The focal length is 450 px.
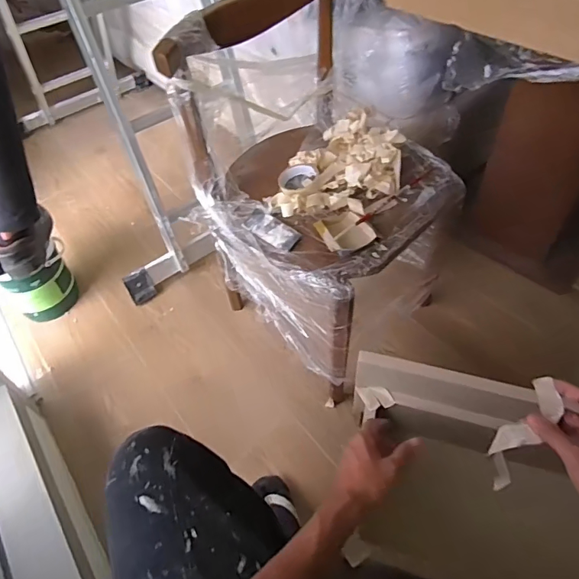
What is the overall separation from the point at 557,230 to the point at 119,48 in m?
1.938

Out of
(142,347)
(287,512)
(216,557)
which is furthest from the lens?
(142,347)

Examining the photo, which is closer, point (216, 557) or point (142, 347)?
point (216, 557)

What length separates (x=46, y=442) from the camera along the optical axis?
3.307 feet

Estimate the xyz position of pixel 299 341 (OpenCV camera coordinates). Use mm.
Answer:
(19, 106, 1004)

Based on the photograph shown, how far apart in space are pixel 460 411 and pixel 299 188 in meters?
0.502

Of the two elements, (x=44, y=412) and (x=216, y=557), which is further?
(x=44, y=412)

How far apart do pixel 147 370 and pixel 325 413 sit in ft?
1.487

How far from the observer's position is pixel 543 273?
1340 mm

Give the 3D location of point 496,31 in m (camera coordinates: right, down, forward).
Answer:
(0.338, -0.421, 0.689)

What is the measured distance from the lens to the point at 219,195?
832 mm

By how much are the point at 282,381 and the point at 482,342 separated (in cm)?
53.2

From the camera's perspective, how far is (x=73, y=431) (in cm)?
104.6

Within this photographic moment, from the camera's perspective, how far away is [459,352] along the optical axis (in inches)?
48.00

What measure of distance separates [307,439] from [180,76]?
79.7cm

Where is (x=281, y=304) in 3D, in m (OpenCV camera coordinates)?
(-0.018, 0.025, 0.941)

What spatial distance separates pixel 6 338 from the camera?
123.0 cm

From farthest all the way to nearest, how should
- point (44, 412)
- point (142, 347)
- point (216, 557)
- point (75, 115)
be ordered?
point (75, 115)
point (142, 347)
point (44, 412)
point (216, 557)

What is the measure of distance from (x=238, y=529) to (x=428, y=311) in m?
0.865

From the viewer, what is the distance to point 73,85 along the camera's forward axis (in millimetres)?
1902

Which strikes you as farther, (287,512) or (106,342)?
(106,342)

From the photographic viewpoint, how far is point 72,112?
1.905 m

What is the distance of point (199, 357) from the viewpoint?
45.25 inches
